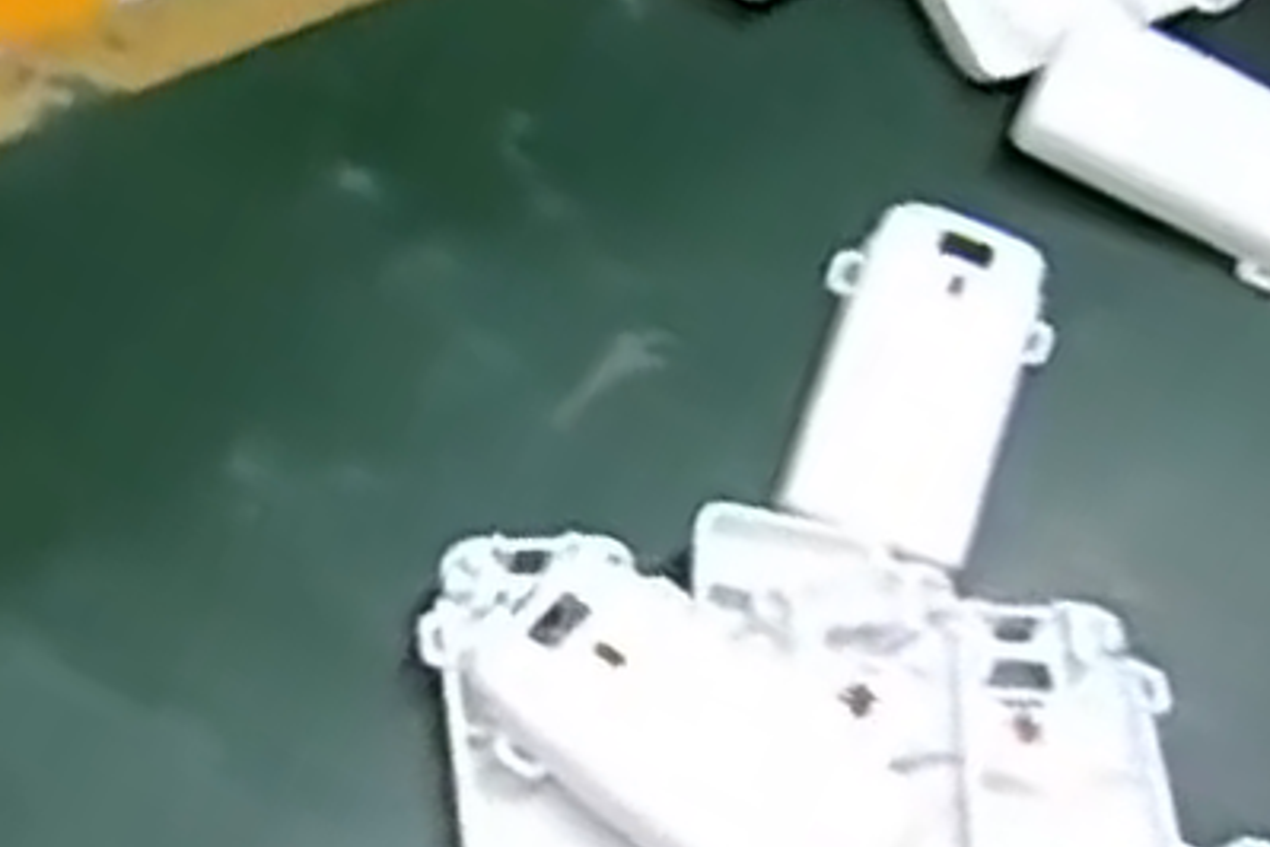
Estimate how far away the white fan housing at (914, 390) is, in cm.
49.9
